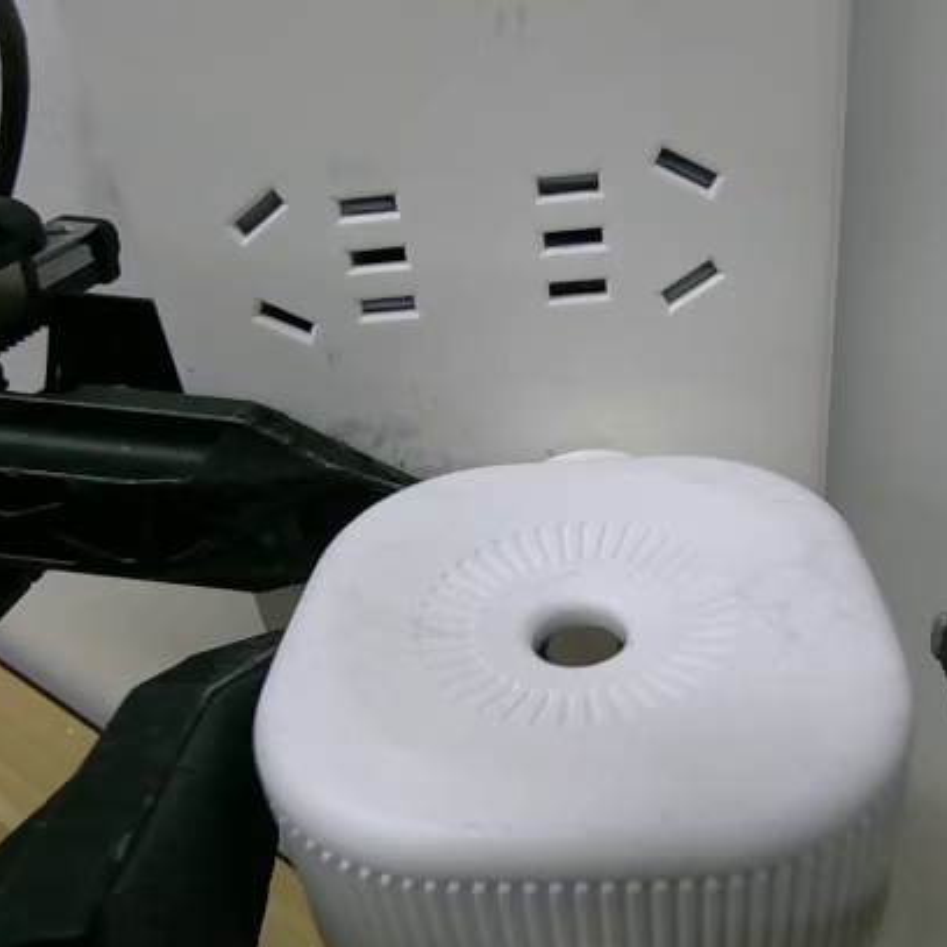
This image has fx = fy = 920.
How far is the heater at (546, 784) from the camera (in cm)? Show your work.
Actual span ~ 5.2 cm
Edges: (264, 784), (906, 784)
Span in the image = 906 - 264 = 642 px
Distance = focal length * actual span / span in the image = 920 * 5.2 / 642 = 7.5 cm
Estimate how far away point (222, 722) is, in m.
0.076
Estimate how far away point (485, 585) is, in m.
0.091
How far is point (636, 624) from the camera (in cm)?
8.3
